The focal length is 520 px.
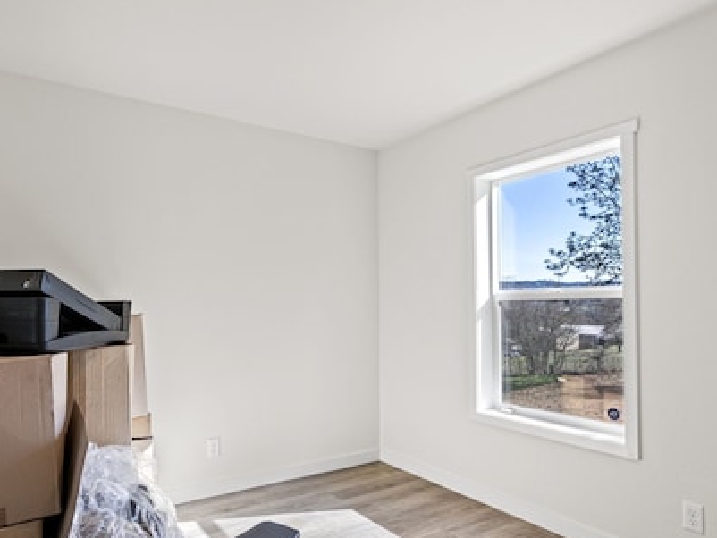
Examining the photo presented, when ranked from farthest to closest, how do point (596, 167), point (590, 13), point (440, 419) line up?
1. point (440, 419)
2. point (596, 167)
3. point (590, 13)

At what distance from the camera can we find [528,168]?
3.15 metres

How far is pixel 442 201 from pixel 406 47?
1.21m

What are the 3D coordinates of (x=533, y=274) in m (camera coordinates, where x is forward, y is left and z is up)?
(3.15, -1.03, -0.04)

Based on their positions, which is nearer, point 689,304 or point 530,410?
point 689,304

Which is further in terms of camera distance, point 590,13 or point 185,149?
point 185,149

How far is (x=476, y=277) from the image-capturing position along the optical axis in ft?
10.9

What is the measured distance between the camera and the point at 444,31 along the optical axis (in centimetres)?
244

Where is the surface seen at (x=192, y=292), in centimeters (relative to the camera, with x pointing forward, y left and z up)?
(318, 103, -15)

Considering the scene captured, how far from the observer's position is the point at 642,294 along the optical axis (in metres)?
2.50

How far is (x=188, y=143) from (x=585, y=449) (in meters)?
2.83

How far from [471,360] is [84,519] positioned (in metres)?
2.39

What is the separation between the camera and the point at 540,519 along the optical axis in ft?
9.27

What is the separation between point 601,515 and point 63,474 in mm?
2416

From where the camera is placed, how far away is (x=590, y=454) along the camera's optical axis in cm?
263

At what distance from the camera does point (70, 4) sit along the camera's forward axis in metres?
2.13

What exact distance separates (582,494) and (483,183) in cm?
186

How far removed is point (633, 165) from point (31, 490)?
2.68 metres

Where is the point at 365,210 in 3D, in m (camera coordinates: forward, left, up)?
(4.06, -0.04, 0.44)

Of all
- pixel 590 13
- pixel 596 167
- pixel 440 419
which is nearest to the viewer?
pixel 590 13

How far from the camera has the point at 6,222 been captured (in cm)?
260

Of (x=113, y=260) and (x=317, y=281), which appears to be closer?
(x=113, y=260)

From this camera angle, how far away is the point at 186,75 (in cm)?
279
